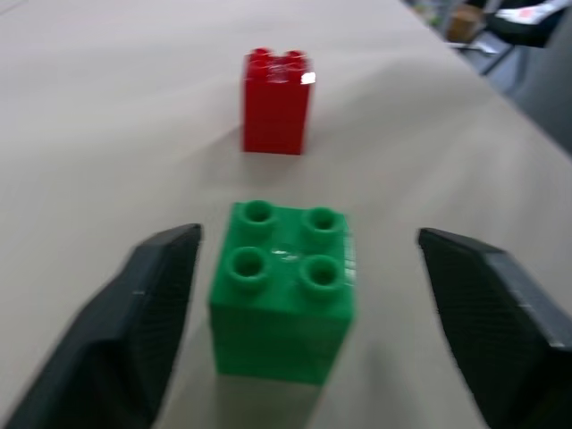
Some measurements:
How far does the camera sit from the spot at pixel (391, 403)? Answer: Approximately 3.6 inches.
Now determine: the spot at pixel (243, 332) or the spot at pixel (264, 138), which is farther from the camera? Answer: Probably the spot at pixel (264, 138).
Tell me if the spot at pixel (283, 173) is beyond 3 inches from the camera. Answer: yes
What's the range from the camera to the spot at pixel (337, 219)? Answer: It's roughly 3.6 inches from the lens.
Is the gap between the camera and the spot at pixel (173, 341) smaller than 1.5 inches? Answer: no
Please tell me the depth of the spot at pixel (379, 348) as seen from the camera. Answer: About 3.9 inches.
